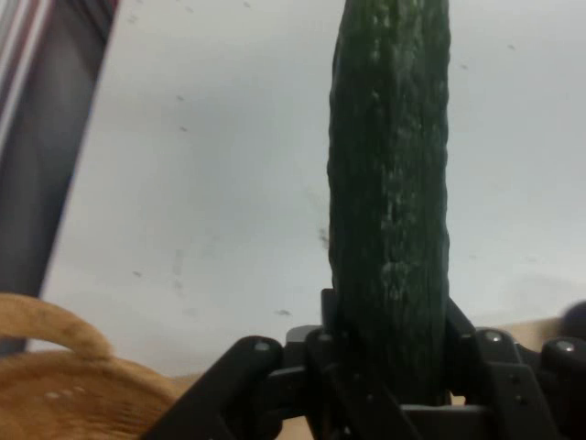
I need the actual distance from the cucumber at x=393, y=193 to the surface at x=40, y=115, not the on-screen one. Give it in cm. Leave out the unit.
46.0
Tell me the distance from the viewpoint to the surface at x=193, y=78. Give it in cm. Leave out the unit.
49.1
